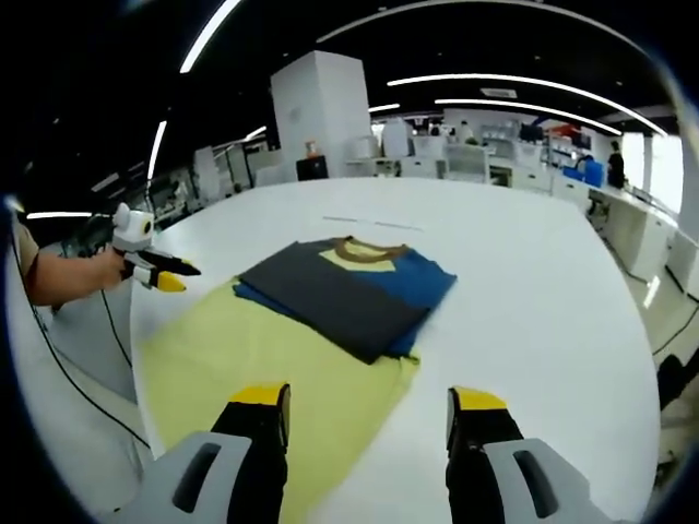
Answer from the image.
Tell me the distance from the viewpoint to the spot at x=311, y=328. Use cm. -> 25.4
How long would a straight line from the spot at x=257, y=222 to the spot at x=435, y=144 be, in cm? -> 212.7
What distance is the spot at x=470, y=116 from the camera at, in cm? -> 448.5
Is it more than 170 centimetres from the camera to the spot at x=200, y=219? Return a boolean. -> False
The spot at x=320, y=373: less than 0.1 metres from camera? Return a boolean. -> False
